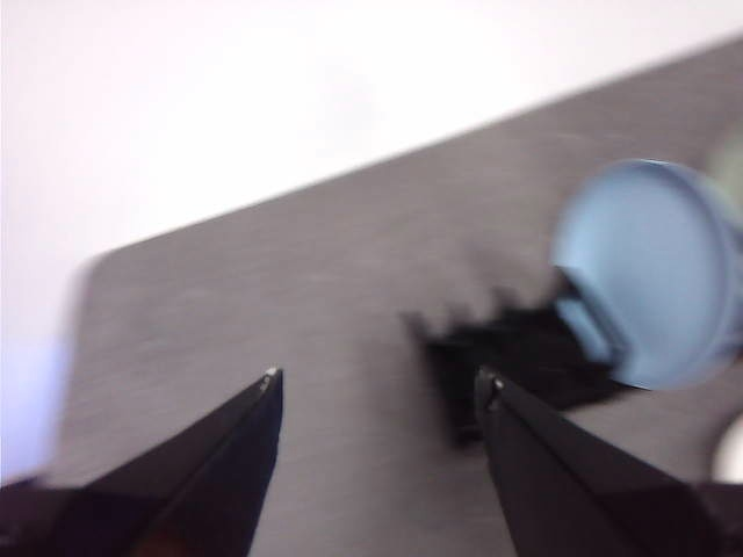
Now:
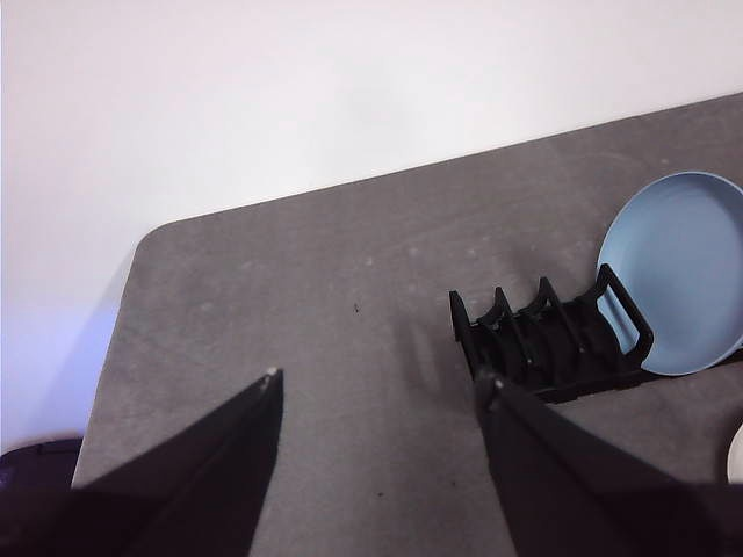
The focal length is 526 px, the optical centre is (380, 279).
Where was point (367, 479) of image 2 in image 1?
[339, 527]
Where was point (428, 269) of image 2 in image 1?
[387, 281]
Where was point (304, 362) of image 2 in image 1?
hidden
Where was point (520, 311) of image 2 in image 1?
[485, 322]
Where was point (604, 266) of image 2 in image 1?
[571, 267]
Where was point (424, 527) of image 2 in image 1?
out of view
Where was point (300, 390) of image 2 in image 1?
hidden
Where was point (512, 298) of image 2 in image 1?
[476, 306]
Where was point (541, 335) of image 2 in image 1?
[508, 348]
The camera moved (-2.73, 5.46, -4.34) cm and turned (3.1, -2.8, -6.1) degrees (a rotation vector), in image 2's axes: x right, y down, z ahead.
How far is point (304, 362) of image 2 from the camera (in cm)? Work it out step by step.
Match in image 1: hidden, so can't triangulate
Estimated depth ~ 64.9 cm
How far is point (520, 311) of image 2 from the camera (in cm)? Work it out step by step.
Match in image 1: (485, 322)
Lens distortion: small
Without the rotation = (485, 322) rotated by (-3.1, 2.8, 6.1) degrees = (506, 364)
Shift in y = 364 - 311 = 53 px
Pixels from centre = 364 - 279 = 85 px
Depth = (focal length * move down - pixels from centre * move ahead) / shift = (526 * 5.46 - 85 * (-4.34)) / 53 = (2871.96 - (-368.9)) / 53 = 3240.86 / 53 = 61.1 cm
